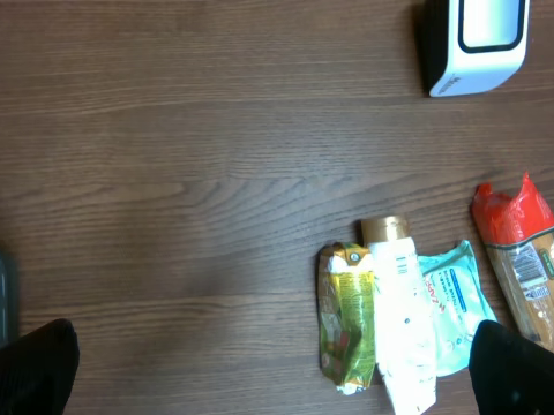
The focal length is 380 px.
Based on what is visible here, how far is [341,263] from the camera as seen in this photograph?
363mm

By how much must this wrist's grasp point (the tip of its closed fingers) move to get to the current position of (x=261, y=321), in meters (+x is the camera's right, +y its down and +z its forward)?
(-0.014, 0.088, 0.305)

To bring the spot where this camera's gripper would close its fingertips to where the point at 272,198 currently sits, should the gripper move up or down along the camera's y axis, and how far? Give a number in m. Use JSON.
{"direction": "up", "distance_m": 0.044}

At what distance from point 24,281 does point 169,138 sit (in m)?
0.209

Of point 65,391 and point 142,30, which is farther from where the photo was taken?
point 142,30

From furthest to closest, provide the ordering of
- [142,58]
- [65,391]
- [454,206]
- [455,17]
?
[454,206] → [142,58] → [455,17] → [65,391]

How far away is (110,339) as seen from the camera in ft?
1.247

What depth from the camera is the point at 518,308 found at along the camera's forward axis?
0.401 m

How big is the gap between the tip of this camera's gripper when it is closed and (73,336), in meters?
0.048

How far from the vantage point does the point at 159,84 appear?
16.20 inches

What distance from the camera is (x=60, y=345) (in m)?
0.086

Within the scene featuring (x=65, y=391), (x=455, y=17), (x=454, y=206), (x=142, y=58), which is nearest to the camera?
(x=65, y=391)

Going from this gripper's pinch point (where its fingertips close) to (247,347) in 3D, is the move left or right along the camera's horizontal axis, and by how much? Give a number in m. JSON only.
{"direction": "left", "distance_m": 0.028}

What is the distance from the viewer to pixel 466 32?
0.384m

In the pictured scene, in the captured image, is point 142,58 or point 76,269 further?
point 142,58

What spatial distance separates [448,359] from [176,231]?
12.65 inches

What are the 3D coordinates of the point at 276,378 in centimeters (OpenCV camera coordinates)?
(-0.1, 18.2, 39.7)

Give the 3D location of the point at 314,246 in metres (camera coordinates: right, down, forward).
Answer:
(0.041, 0.043, 0.415)

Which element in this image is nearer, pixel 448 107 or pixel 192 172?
pixel 192 172

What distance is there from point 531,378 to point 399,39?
45.6 cm

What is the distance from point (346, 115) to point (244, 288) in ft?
0.746

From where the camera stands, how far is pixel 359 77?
1.446 feet

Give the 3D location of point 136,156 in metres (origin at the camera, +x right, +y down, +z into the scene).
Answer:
(-0.152, -0.055, 0.401)

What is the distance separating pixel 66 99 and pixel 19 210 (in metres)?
0.128

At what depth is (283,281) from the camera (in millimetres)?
407

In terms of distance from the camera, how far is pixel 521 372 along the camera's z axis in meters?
0.075

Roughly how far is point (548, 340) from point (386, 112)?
0.299m
